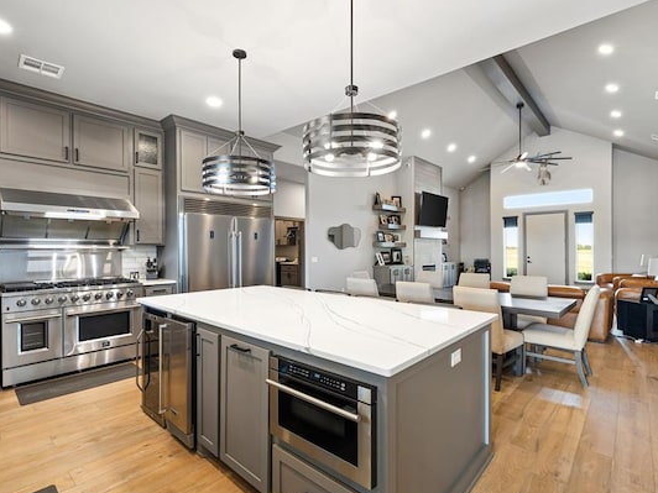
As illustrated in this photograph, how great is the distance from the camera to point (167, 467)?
2.09 metres

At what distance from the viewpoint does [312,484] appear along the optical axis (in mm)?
1508

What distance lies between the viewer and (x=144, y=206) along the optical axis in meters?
4.33

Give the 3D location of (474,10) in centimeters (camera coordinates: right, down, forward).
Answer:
(98, -159, 237)

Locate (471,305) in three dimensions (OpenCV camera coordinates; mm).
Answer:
(1292, 540, 3136)

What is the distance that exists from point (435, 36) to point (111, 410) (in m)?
3.90

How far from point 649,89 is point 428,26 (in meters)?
4.25

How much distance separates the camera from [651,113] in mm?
5472

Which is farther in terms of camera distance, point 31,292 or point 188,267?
point 188,267

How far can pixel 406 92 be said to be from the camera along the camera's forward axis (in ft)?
18.5

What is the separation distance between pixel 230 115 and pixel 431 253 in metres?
6.03

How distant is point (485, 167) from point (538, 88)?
351 cm

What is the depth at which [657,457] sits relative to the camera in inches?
82.2

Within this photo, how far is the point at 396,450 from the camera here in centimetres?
131

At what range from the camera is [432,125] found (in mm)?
6891

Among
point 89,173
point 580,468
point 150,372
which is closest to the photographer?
point 580,468

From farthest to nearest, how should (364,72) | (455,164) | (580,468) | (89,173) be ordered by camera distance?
(455,164) > (89,173) > (364,72) > (580,468)

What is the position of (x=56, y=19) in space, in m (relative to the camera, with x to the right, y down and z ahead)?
(-1.90, -1.58, 2.49)

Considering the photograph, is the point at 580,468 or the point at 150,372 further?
the point at 150,372

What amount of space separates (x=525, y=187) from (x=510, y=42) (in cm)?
744

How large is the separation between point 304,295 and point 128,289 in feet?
7.10

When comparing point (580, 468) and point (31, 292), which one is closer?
point (580, 468)

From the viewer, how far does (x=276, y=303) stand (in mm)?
2578
